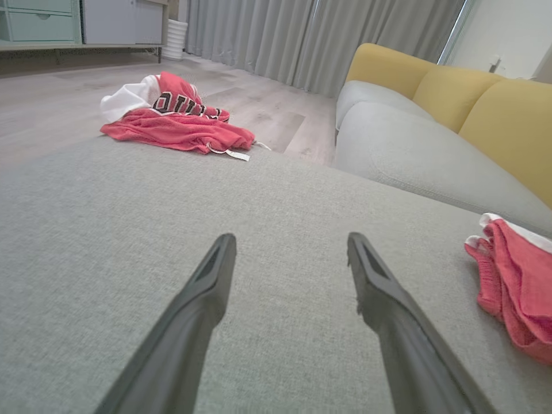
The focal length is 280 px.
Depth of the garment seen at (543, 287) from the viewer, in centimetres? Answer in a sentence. The garment seen at (543, 287) has a depth from the camera of 21.4 centimetres.
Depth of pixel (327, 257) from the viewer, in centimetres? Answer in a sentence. Pixel (327, 257) has a depth from the camera of 25.3 centimetres.
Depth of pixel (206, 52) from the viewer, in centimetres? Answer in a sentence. Pixel (206, 52) has a depth from the camera of 367.0 centimetres.
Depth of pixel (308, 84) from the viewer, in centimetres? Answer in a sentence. Pixel (308, 84) has a depth from the camera of 357.2 centimetres.
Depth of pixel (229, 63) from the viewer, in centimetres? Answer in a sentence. Pixel (229, 63) has a depth from the camera of 366.8 centimetres.
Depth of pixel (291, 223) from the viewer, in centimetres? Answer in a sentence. Pixel (291, 223) has a depth from the camera of 28.6 centimetres.
